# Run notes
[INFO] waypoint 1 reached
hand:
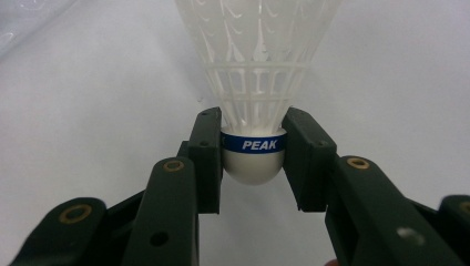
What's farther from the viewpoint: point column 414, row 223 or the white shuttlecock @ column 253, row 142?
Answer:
the white shuttlecock @ column 253, row 142
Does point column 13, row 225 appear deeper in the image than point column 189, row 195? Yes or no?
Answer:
yes
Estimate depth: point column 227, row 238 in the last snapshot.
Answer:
13.1 centimetres
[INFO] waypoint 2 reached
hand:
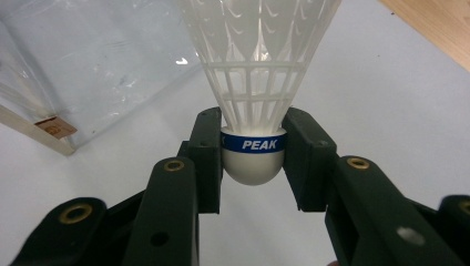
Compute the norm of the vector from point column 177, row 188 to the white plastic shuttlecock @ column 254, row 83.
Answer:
4.3 centimetres
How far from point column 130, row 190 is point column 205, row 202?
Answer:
18.3 centimetres
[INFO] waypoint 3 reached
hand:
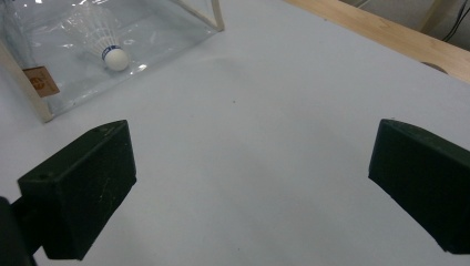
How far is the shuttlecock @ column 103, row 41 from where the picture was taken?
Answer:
31.8 centimetres
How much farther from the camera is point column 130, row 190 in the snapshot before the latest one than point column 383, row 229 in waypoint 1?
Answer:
18.6 centimetres
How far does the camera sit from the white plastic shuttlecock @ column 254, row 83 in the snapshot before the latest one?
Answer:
8.2 centimetres
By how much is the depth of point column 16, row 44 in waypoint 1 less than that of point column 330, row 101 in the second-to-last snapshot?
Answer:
9.8 centimetres
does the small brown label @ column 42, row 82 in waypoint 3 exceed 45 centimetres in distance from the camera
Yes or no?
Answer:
no
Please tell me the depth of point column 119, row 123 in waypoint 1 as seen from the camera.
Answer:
14.0 centimetres
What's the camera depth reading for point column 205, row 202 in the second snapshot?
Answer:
8.2 centimetres
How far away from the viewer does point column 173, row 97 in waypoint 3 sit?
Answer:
27.2 centimetres
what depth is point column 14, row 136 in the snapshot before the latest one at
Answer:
25.6 centimetres
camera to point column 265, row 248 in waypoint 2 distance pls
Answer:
21.7 centimetres
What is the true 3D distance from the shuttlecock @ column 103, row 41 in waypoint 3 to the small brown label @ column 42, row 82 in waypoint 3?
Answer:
11.5 centimetres
